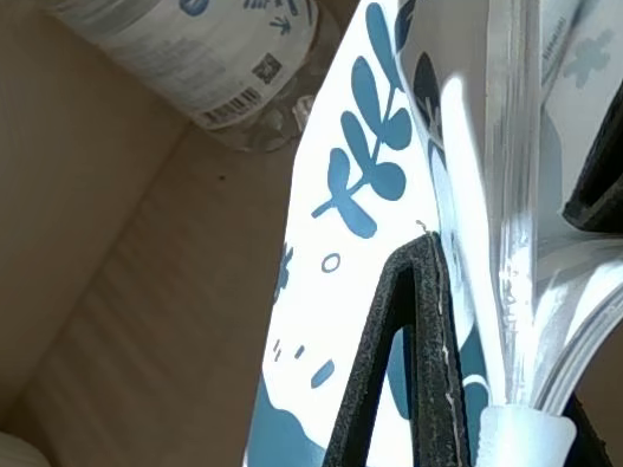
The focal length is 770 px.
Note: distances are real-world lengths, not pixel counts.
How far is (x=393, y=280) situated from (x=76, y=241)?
0.893ft

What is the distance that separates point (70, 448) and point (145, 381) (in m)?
0.045

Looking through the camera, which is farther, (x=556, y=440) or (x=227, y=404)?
(x=227, y=404)

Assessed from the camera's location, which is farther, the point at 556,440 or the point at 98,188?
the point at 98,188

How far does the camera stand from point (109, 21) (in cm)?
26.0

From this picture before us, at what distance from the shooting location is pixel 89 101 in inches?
13.48

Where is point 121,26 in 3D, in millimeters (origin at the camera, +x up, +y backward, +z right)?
(67, -261, -61)

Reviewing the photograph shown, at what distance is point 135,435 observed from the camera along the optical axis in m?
0.286

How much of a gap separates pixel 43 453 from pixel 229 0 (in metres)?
0.193

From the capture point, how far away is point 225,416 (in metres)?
0.263

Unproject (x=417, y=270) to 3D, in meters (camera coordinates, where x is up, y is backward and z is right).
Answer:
(-0.005, -0.110, 0.016)

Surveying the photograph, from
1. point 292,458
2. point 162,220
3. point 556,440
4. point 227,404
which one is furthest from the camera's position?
point 162,220

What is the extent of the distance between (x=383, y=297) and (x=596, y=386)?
111 millimetres

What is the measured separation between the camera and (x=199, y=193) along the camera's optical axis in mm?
329

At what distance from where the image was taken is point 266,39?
278 mm

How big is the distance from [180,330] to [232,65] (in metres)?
0.100

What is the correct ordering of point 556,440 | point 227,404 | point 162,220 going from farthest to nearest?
1. point 162,220
2. point 227,404
3. point 556,440

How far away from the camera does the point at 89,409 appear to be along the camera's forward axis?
1.016 ft

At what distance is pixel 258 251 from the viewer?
0.291m

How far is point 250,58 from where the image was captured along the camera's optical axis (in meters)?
0.278

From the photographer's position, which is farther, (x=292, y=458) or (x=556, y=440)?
(x=292, y=458)

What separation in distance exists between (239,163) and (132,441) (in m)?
0.117

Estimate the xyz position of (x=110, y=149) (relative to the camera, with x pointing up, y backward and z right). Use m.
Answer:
(0.036, -0.353, -0.088)
